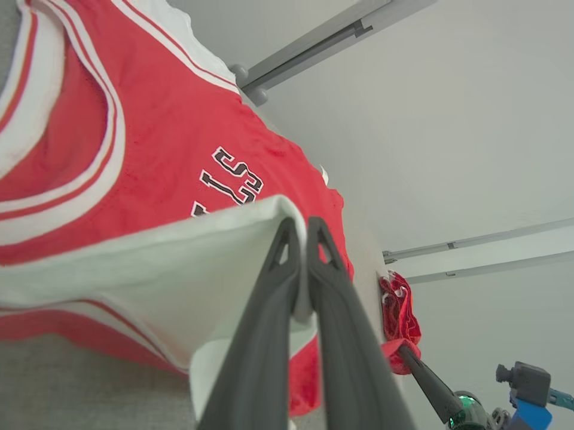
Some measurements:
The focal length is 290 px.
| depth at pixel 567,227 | 1.069 m |
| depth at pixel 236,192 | 0.282 m |
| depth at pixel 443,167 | 0.856 m |
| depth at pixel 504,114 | 0.676 m |
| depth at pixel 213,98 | 0.297 m |
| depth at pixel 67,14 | 0.186 m |
